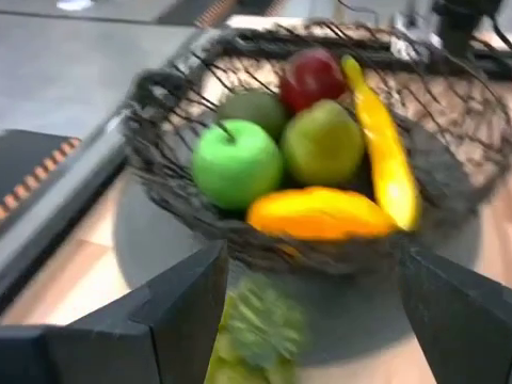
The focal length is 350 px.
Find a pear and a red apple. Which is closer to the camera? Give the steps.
Pear: pixel (323, 141), depth ≈ 29.9 cm
Red apple: pixel (313, 78), depth ≈ 35.8 cm
Comparison: 29.9 < 35.8
Closer to the camera: pear
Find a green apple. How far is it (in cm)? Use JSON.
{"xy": [239, 160], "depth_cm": 27.9}
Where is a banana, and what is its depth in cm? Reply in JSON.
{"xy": [380, 149], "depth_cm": 32.5}
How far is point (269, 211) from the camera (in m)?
0.268
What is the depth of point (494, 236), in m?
0.310
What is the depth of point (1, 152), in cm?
173.2
